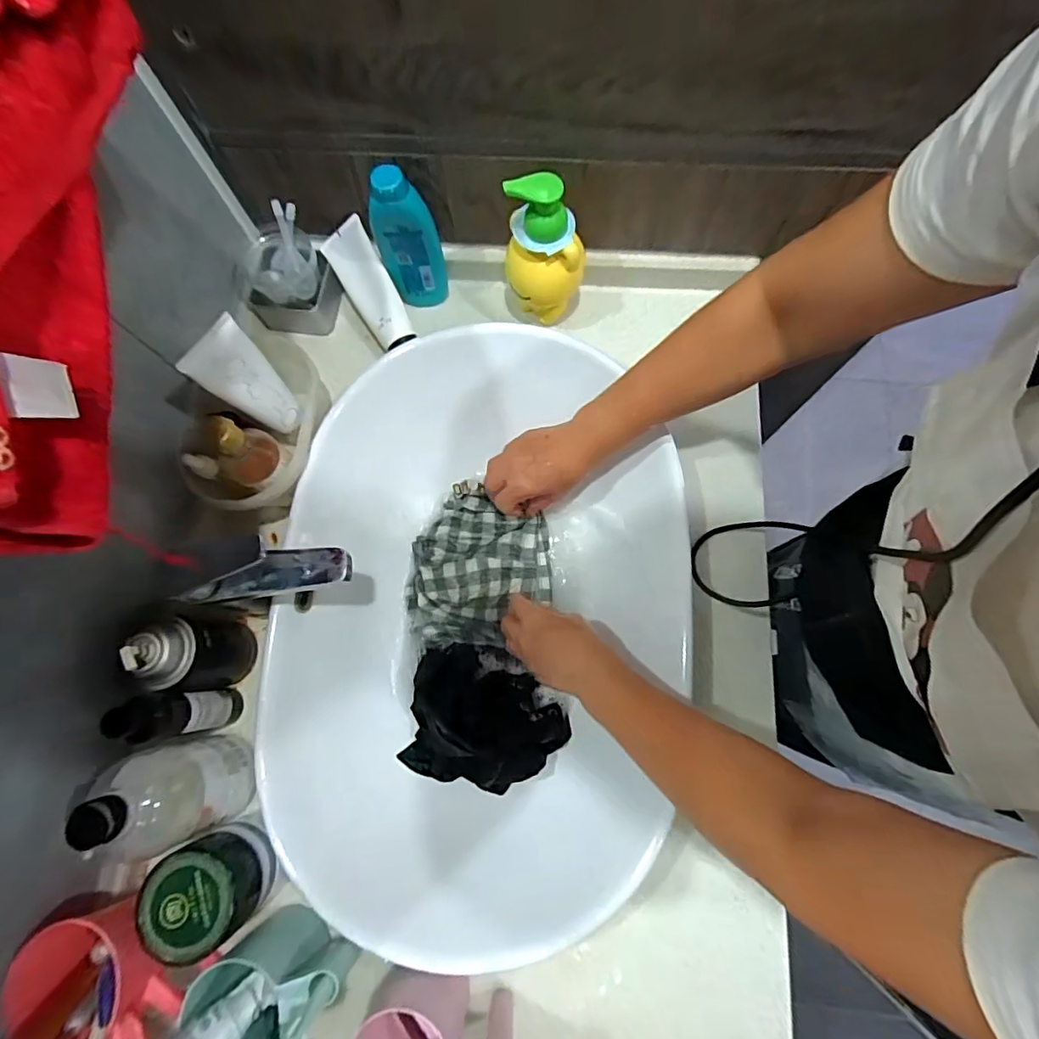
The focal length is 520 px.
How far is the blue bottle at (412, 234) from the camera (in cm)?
55.9
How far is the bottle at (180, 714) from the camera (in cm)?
45.1
